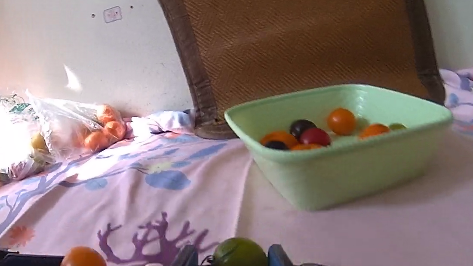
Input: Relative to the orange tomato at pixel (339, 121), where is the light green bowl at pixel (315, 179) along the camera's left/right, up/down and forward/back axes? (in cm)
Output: 6.1 cm left; 6.0 cm down; 12.1 cm back
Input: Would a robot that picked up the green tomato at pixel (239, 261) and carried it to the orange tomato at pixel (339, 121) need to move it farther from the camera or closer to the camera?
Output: farther
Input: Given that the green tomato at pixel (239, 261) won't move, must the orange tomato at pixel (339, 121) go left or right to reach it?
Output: left
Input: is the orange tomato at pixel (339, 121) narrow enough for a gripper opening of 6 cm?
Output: yes
